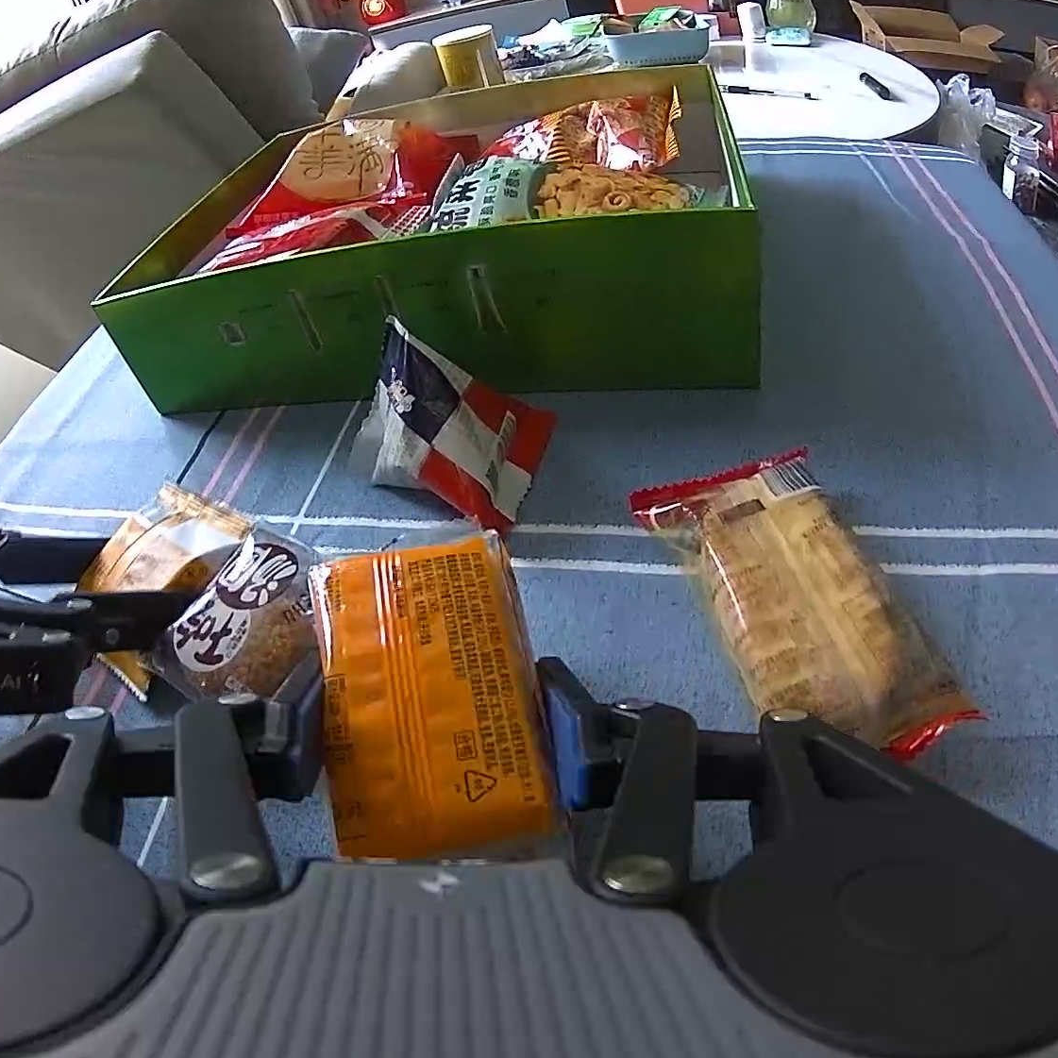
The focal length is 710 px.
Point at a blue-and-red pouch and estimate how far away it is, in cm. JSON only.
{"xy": [450, 441], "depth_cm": 21.0}
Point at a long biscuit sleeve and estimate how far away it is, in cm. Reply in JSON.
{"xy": [813, 600], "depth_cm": 14.5}
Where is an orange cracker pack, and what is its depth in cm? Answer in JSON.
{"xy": [436, 703], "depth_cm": 11.9}
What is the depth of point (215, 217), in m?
0.361
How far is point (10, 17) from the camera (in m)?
1.174
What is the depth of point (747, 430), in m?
0.216
